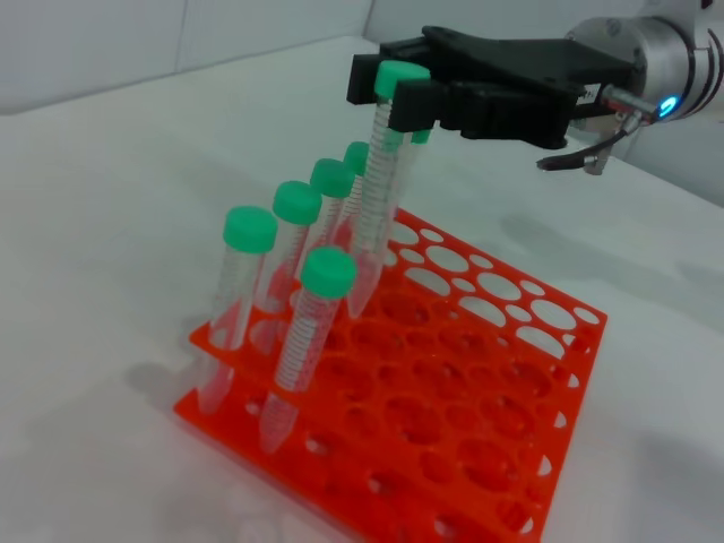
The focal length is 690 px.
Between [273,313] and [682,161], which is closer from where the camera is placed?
[273,313]

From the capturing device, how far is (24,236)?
1.310 feet

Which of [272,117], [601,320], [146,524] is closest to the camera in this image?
[146,524]

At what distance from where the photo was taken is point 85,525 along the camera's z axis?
27.4 centimetres

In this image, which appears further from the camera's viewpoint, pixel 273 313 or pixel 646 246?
pixel 646 246

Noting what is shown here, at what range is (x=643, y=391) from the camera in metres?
0.473

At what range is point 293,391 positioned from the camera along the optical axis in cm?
29.8

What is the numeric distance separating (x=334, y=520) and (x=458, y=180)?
423mm

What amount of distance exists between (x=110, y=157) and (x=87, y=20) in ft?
0.382

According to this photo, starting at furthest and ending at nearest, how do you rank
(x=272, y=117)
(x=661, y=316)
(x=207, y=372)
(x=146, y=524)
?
(x=272, y=117)
(x=661, y=316)
(x=207, y=372)
(x=146, y=524)

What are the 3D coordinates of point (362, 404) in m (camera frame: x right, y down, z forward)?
(0.004, 0.057, 0.304)

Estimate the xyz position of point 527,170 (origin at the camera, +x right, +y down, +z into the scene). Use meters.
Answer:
(0.187, -0.114, 0.747)

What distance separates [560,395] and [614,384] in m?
0.131

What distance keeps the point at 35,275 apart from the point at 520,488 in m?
0.272

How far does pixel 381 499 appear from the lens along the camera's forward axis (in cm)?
32.0

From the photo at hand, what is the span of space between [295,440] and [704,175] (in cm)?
73.4

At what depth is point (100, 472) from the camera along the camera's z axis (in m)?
0.295

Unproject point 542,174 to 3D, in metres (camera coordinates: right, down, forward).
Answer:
(0.204, -0.109, 0.750)

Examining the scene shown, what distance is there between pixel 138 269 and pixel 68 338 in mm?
72

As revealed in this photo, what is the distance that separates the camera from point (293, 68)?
0.770 m

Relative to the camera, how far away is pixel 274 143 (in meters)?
0.604

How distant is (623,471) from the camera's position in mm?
401

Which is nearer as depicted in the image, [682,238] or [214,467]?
[214,467]
